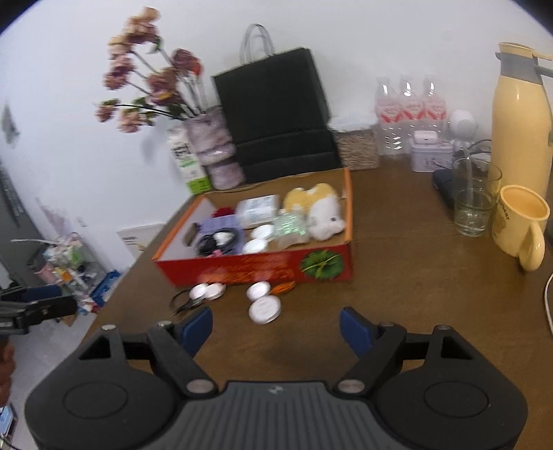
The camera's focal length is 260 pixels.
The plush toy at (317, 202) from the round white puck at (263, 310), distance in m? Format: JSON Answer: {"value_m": 0.208}
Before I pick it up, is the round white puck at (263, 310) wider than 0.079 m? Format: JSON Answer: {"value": false}
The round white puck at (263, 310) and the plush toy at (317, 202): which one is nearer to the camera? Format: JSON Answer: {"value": "round white puck"}
